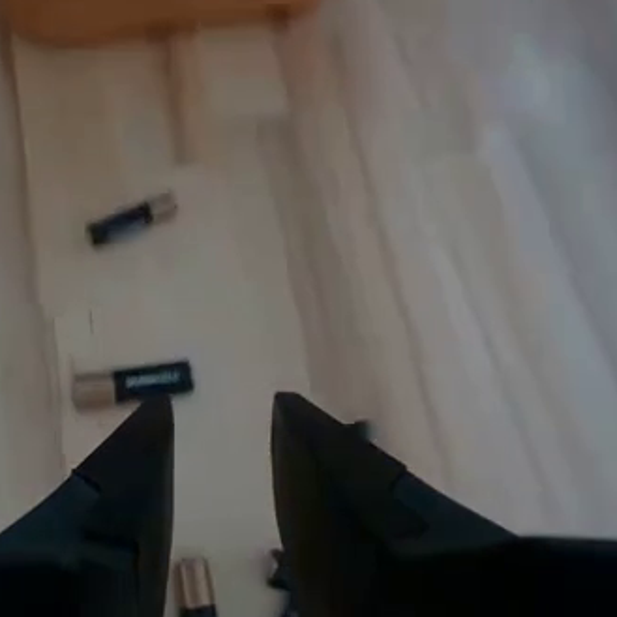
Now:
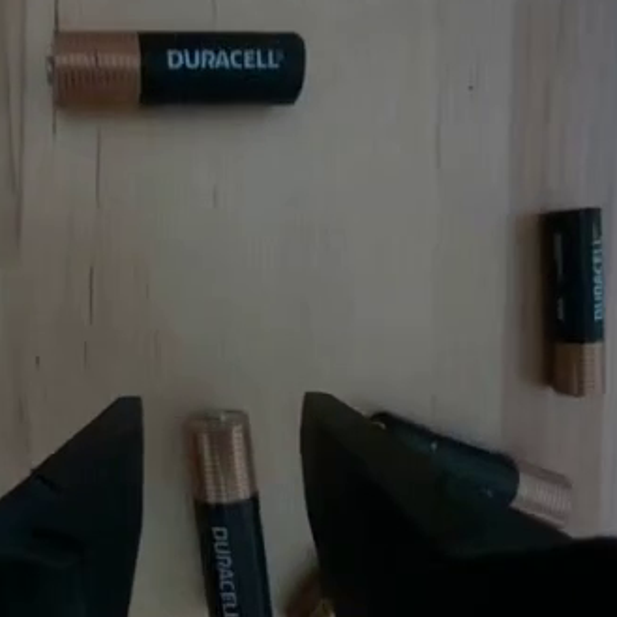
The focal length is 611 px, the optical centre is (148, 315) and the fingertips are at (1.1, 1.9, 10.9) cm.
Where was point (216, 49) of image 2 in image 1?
[150, 374]
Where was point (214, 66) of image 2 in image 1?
[149, 383]
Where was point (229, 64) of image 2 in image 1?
[156, 381]
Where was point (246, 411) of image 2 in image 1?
[205, 558]
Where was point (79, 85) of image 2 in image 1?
[86, 398]
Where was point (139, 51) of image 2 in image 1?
[113, 379]
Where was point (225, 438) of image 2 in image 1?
[191, 570]
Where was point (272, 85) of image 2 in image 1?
[178, 386]
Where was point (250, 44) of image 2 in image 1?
[165, 369]
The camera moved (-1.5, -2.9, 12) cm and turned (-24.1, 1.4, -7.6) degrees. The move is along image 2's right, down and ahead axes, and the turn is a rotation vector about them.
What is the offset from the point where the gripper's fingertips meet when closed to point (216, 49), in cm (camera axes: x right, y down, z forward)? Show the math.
Same point in image 1: (150, 374)
Lens distortion: small
Without the rotation = (150, 374) rotated by (24.1, -1.4, 7.6) degrees = (144, 109)
Parallax in x = 144 - 216 = -72 px
Pixels from centre = 144 - 148 = -4 px
Depth = (focal length * move right - pixels from centre * move ahead) / parallax = (611 * (-1.5) - (-4) * 12) / (-72) = (-916.5 - (-48)) / (-72) = -868.5 / (-72) = 12.1 cm
Right of the camera = (x - centre x) * depth / focal length = (216 - 148) * 12.1 / 611 = 1.3 cm
Down from the camera = (y - centre y) * depth / focal length = (49 - 315) * 12.1 / 611 = -5.3 cm
Offset = (right, down, depth) - fingertips = (1.3, -5.3, 12.1) - (1.1, 1.9, 10.9) = (0.2, -7.2, 1.2) cm
Would closing now pinch that exact spot? no
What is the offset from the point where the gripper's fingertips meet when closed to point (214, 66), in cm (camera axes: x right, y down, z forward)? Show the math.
Same point in image 1: (149, 383)
Lens distortion: small
Without the rotation = (149, 383) rotated by (24.1, -1.4, 7.6) degrees = (142, 119)
Parallax in x = 142 - 214 = -72 px
Pixels from centre = 142 - 148 = -6 px
Depth = (focal length * move right - pixels from centre * move ahead) / parallax = (611 * (-1.5) - (-6) * 12) / (-72) = (-916.5 - (-72)) / (-72) = -844.5 / (-72) = 11.7 cm
Right of the camera = (x - centre x) * depth / focal length = (214 - 148) * 11.7 / 611 = 1.3 cm
Down from the camera = (y - centre y) * depth / focal length = (66 - 315) * 11.7 / 611 = -4.8 cm
Offset = (right, down, depth) - fingertips = (1.3, -4.8, 11.7) - (1.1, 1.9, 10.9) = (0.2, -6.7, 0.8) cm
Would closing now pinch that exact spot? no
